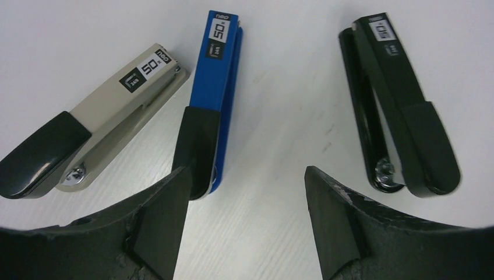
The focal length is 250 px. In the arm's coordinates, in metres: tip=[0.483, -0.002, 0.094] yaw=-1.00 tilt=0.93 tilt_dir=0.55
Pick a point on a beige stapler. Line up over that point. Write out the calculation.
Beige stapler: pixel (99, 131)
Where the gripper would land: (245, 165)
Offset right in the image ≈ -0.104 m
Offset up in the image ≈ 0.027 m
Image right, in the arm's axes = (cos(yaw), sin(yaw)) = (cos(-1.00), sin(-1.00)) = (0.540, -0.841)
Image up, in the arm's axes = (-sin(yaw), cos(yaw)) = (0.841, 0.540)
Move = offset right × image right + offset up × image up = -0.104 × (0.540, -0.841) + 0.027 × (0.841, 0.540) = (-0.033, 0.102) m
Goal = tip + move = (0.483, -0.002) + (-0.033, 0.102) = (0.450, 0.100) m
Distance to move = √((-0.033)² + 0.102²) = 0.107 m
Lined up before moving (within 0.02 m)? 0.107 ≥ 0.02, so no
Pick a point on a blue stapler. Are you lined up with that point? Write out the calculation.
Blue stapler: pixel (213, 99)
Where the gripper would land: (245, 165)
Offset right in the image ≈ -0.023 m
Offset up in the image ≈ 0.051 m
Image right, in the arm's axes = (cos(yaw), sin(yaw)) = (cos(-1.00), sin(-1.00)) = (0.540, -0.841)
Image up, in the arm's axes = (-sin(yaw), cos(yaw)) = (0.841, 0.540)
Move = offset right × image right + offset up × image up = -0.023 × (0.540, -0.841) + 0.051 × (0.841, 0.540) = (0.030, 0.047) m
Goal = tip + move = (0.483, -0.002) + (0.030, 0.047) = (0.513, 0.045) m
Distance to move = √(0.030² + 0.047²) = 0.056 m
Lined up (within 0.02 m)? 0.056 ≥ 0.02, so no
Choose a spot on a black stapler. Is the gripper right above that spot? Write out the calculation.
Black stapler: pixel (402, 111)
Where the gripper would land: (245, 165)
Offset right in the image ≈ 0.110 m
Offset up in the image ≈ 0.040 m
Image right, in the arm's axes = (cos(yaw), sin(yaw)) = (cos(-1.00), sin(-1.00)) = (0.540, -0.841)
Image up, in the arm's axes = (-sin(yaw), cos(yaw)) = (0.841, 0.540)
Move = offset right × image right + offset up × image up = 0.110 × (0.540, -0.841) + 0.040 × (0.841, 0.540) = (0.093, -0.071) m
Goal = tip + move = (0.483, -0.002) + (0.093, -0.071) = (0.576, -0.073) m
Distance to move = √(0.093² + (-0.071)²) = 0.117 m
Lined up (within 0.02 m)? 0.117 ≥ 0.02, so no
